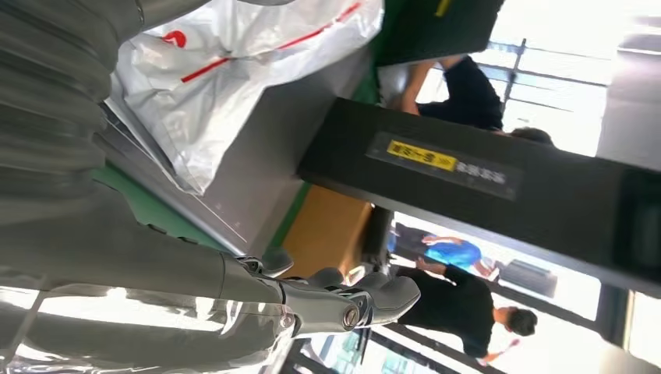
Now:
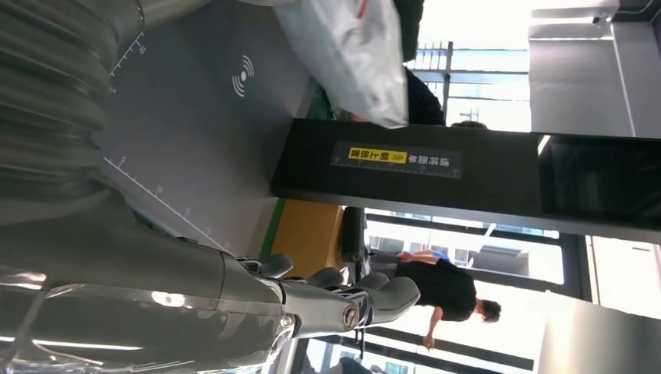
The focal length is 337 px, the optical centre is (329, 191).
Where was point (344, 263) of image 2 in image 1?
[362, 264]
